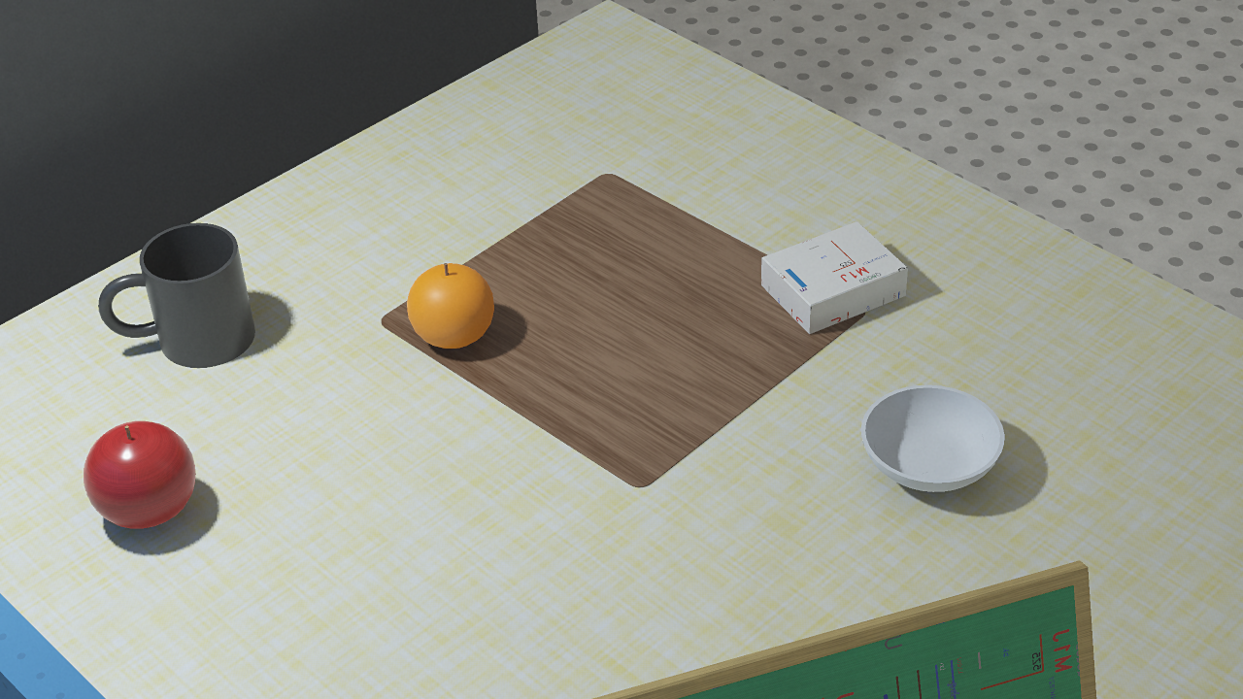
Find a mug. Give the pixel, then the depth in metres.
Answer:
[190,308], 1.412 metres

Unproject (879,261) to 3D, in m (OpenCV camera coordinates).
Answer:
(0.194, -0.066, 1.470)

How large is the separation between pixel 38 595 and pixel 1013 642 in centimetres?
64.8

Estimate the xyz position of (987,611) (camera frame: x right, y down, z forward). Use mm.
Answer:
(187, 134, 996)

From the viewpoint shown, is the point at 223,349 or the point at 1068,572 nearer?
the point at 1068,572

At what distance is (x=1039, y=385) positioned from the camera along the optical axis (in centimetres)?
140.3

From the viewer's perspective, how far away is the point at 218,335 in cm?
143.5

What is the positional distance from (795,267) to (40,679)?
856 millimetres

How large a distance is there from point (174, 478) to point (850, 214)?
584mm

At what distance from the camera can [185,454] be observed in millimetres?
1309

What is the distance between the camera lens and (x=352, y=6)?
1.765 meters

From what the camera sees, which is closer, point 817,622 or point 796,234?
point 817,622

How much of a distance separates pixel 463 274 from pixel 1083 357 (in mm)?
457

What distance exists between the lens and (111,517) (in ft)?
4.256

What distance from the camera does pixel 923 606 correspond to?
991mm

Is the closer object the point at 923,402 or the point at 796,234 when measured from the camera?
the point at 923,402

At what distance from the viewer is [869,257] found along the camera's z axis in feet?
4.835

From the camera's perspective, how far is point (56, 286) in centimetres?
167.1
